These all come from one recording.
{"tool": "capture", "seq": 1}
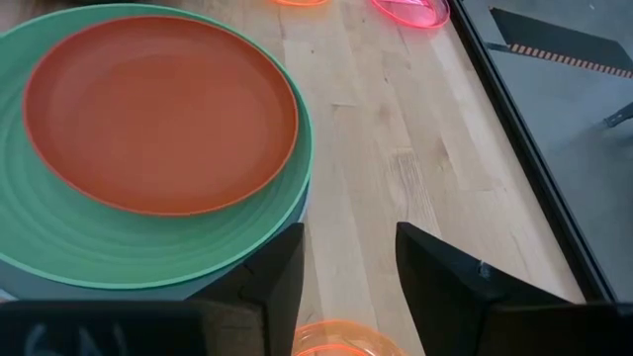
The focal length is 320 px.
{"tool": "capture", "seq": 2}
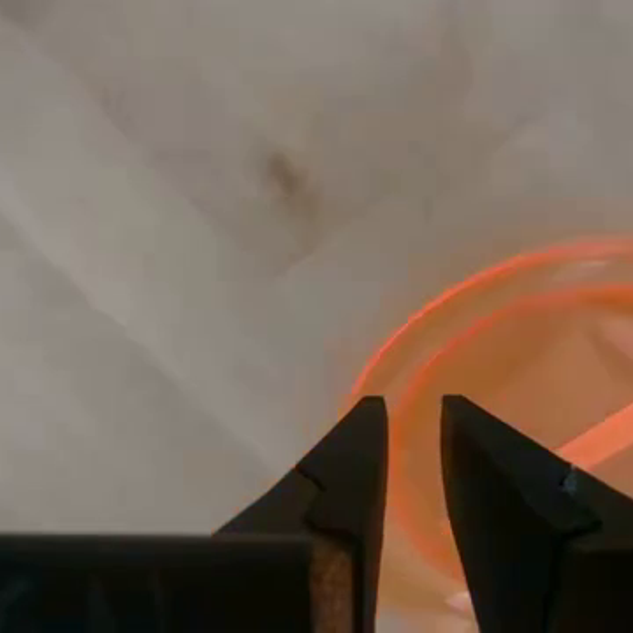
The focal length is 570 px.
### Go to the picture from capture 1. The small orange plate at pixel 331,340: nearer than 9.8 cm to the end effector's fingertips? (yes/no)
no

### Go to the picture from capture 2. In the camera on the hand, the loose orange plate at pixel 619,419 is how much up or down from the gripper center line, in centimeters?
Target offset 3.4 cm down.

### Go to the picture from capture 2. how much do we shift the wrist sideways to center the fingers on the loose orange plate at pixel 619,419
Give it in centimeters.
7.1 cm to the right or so.

